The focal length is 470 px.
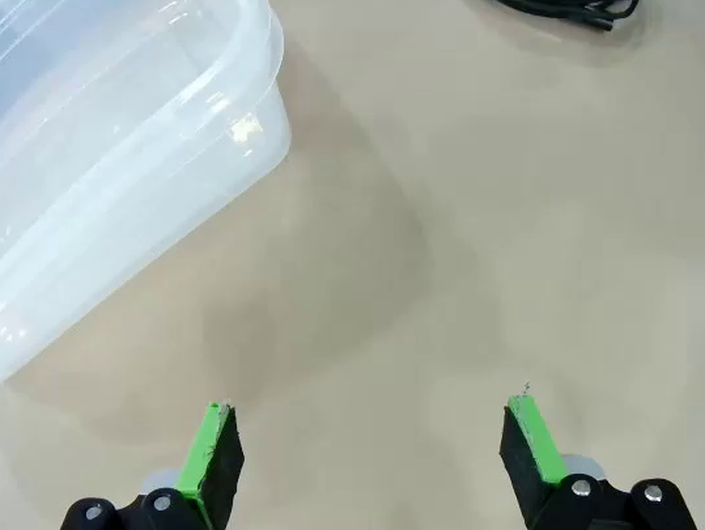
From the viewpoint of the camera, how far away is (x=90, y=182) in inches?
5.95

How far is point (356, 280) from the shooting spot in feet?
0.81

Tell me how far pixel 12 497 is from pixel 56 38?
33.6 centimetres

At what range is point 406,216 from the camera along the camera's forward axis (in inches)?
9.81

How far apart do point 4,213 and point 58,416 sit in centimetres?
15.5

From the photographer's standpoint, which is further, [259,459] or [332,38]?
[332,38]

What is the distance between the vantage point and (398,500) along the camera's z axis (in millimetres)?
226

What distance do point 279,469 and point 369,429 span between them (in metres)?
0.06

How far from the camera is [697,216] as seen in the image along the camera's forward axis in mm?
224

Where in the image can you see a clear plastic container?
[98, 136]

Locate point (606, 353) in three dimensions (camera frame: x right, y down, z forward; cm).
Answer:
(13.4, 4.6, 22.2)

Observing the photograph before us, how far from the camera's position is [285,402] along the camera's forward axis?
243mm

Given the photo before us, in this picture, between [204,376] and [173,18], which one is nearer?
[204,376]

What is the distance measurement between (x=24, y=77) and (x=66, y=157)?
0.08m

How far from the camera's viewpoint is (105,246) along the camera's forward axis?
0.639 ft

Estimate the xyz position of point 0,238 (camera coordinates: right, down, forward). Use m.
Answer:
(-0.261, -0.023, 0.283)

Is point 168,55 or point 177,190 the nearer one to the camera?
point 177,190

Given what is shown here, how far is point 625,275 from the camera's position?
22.6 centimetres
